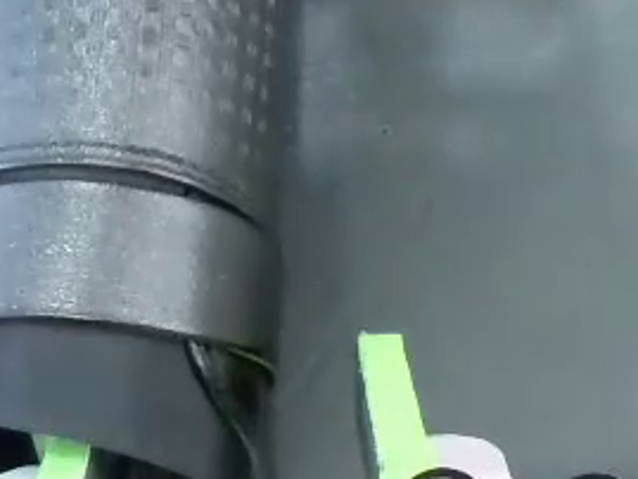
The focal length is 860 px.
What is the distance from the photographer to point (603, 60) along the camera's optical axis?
0.195m

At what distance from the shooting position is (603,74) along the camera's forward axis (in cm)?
19.7

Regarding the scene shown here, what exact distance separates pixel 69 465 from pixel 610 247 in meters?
0.150

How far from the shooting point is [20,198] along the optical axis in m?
0.125

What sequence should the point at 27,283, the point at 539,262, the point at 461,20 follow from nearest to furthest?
1. the point at 27,283
2. the point at 461,20
3. the point at 539,262

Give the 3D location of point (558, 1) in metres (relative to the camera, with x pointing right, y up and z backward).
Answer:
(0.057, 0.054, -0.190)

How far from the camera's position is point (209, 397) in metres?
0.126

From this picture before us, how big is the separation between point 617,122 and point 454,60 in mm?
44

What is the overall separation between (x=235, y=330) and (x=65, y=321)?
26 millimetres

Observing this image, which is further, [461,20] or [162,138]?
[461,20]

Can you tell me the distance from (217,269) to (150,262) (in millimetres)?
11

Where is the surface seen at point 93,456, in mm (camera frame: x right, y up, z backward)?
(-32, -32, -121)

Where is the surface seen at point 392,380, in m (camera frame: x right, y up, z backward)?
(0.011, -0.022, -0.131)

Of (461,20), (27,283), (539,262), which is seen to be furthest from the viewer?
(539,262)

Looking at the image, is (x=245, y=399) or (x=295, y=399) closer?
(x=245, y=399)

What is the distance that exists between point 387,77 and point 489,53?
2.5 centimetres

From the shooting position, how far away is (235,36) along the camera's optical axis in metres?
0.137

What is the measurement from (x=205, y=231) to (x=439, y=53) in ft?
0.302

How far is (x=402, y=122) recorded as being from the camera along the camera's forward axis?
204 millimetres

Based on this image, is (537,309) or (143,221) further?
(537,309)

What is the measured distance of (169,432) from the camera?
0.402ft

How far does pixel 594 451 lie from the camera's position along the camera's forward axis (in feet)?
0.775

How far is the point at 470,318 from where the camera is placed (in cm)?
22.3
